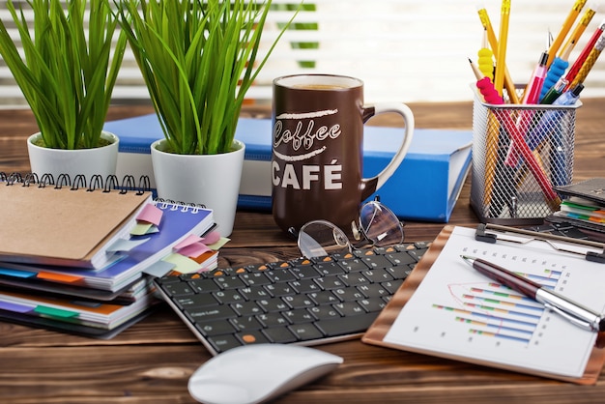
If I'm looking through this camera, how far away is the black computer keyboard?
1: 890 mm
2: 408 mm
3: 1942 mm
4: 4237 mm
1
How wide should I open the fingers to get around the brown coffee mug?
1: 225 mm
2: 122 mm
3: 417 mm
2
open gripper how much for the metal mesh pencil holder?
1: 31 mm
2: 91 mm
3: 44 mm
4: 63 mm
2
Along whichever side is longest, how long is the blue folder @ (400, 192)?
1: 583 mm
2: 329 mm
2
